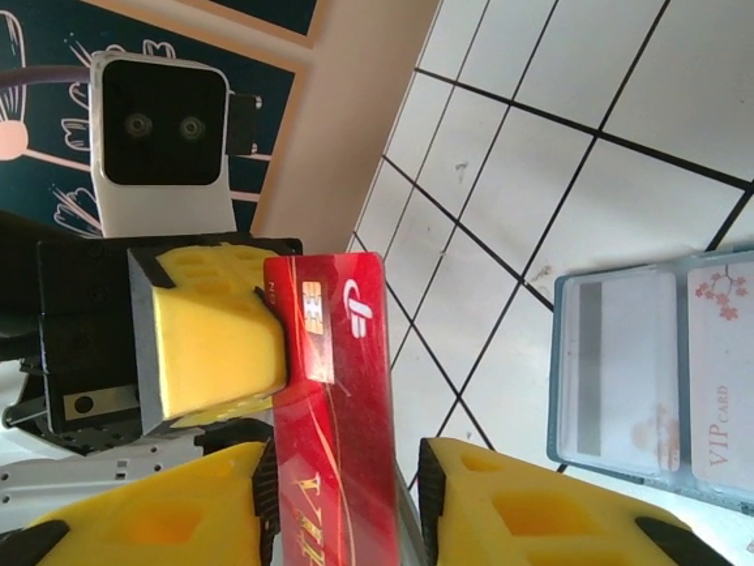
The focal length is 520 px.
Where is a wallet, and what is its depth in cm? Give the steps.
Location: (650, 361)
Opposite edges: (650, 265), (650, 485)
Size in pixels = 485 - 265 = 220 px
True size: about 10.0 cm
Depth = focal length * true size / size in pixels = 520 * 10.0 / 220 = 23.6 cm
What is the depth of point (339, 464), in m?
0.092
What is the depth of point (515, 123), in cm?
37.8
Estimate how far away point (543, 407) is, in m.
0.301
